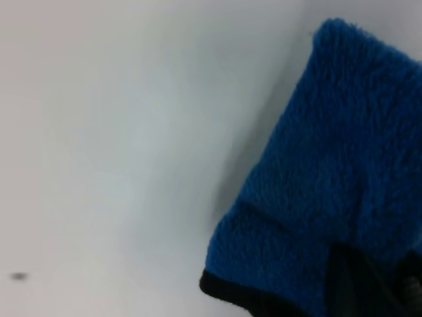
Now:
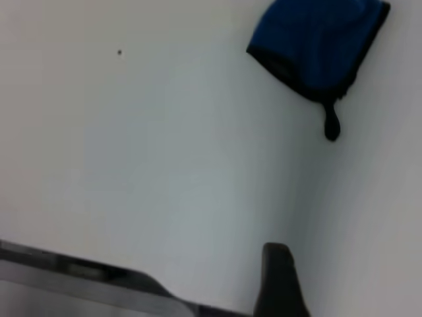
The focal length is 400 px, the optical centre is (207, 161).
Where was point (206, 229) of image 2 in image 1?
out of view
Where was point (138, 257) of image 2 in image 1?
out of view
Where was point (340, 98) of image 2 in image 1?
out of view
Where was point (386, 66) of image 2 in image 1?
out of view
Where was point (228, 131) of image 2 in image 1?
out of view
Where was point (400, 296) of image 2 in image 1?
out of view
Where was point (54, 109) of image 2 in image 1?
out of view
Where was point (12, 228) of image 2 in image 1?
out of view
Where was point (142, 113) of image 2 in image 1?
out of view
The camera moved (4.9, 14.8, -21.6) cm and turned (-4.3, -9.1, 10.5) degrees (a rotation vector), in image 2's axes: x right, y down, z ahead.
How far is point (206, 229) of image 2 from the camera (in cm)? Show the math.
In image 1: out of view, so can't triangulate
Estimated depth ≈ 44.4 cm
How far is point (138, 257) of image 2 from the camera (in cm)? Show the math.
In image 1: out of view, so can't triangulate
Estimated depth ≈ 45.7 cm
